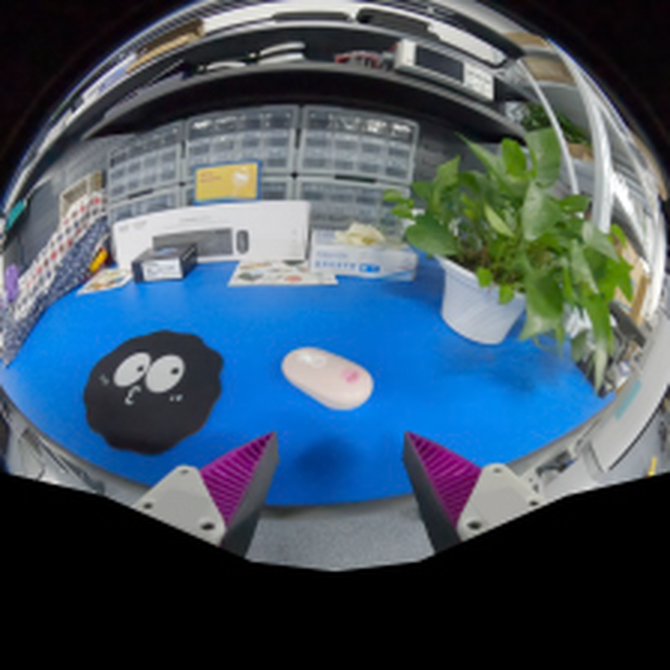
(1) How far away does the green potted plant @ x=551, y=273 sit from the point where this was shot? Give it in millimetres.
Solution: 191 millimetres
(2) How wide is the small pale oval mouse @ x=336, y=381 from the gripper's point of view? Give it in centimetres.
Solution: 4.7 centimetres
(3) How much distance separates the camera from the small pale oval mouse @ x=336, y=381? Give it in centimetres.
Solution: 25.2 centimetres
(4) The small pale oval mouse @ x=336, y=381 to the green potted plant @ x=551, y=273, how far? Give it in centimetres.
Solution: 25.3 centimetres
